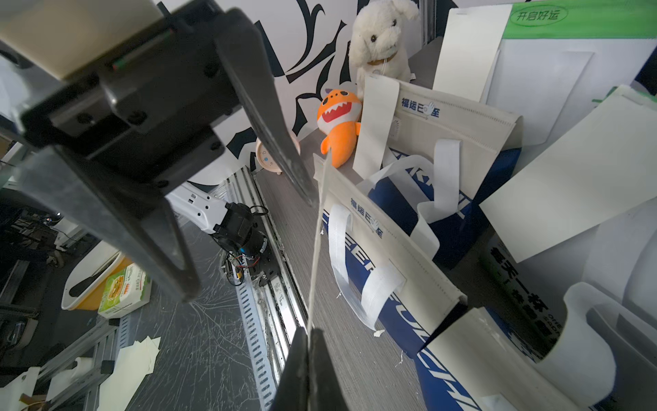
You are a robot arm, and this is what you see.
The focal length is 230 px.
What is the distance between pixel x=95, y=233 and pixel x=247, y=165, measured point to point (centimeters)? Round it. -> They're about 74cm apart.
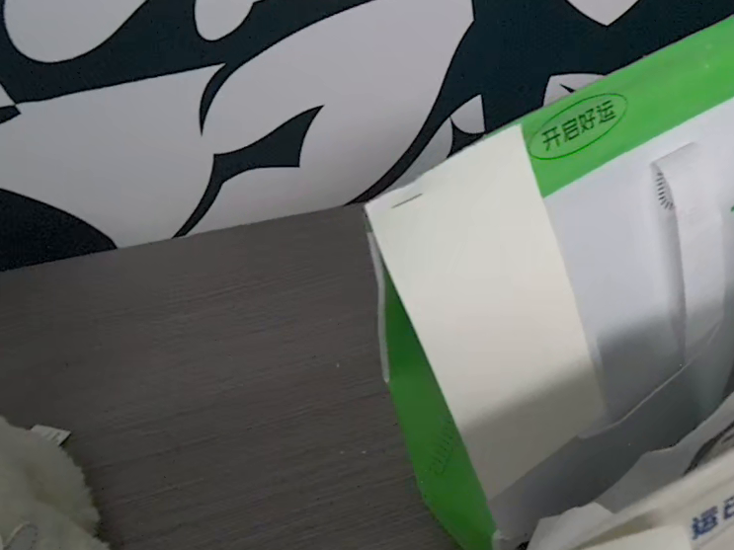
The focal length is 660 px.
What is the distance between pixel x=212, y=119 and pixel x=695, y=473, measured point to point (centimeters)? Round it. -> They're about 49cm apart.
